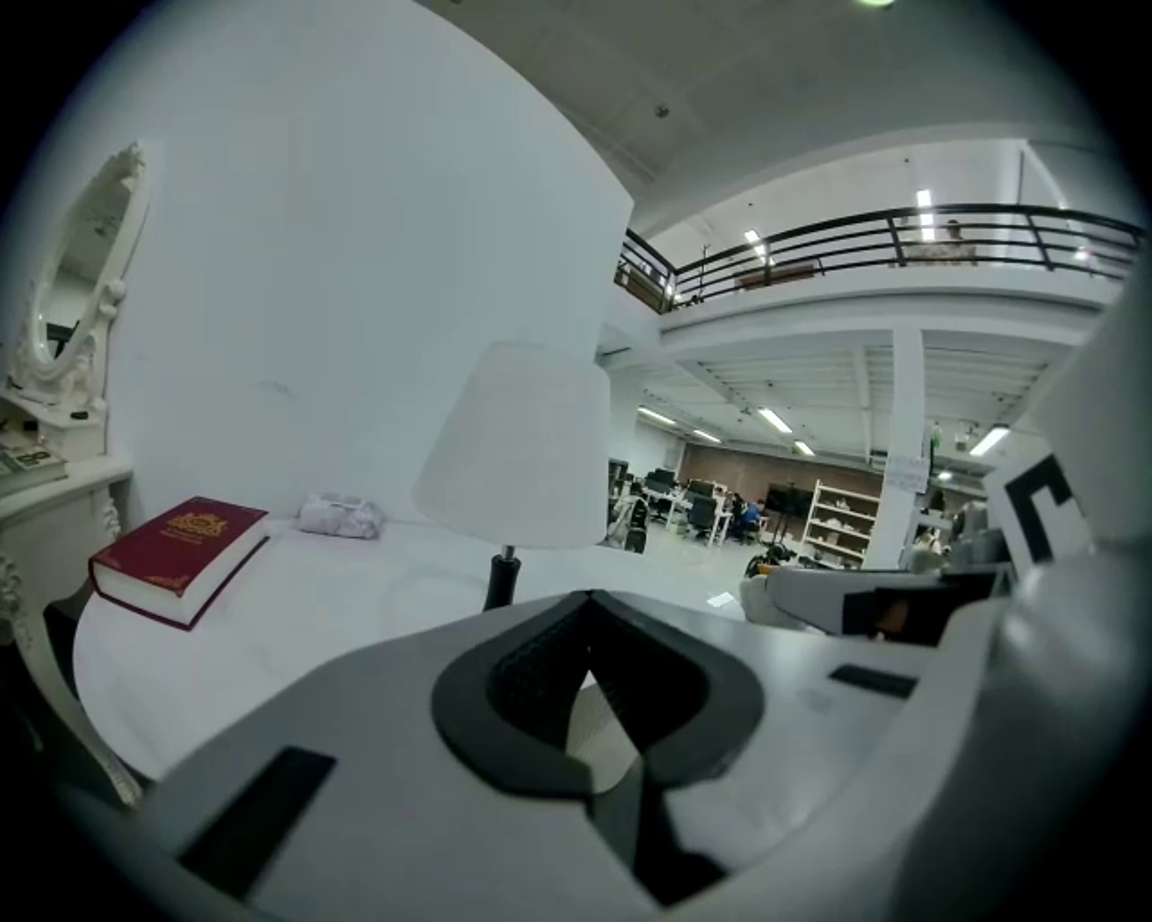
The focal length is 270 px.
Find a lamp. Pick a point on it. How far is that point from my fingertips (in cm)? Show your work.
Where the fingertips would meet: at (598, 584), depth ≈ 11.0 cm
Lamp: at (524, 442), depth ≈ 21.9 cm
Forward = object depth - fingertip depth = 21.9 - 11.0 = 10.9 cm
Right of the fingertips ≈ -5.3 cm
Down from the fingertips ≈ -6.8 cm
Straight-line distance = sqrt(forward^2 + right^2 + down^2) = sqrt(10.9^2 + (-5.3)^2 + (-6.8)^2) = 13.9 cm
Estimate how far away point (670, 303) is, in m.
3.140
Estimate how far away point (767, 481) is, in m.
4.962
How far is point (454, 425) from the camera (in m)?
0.231
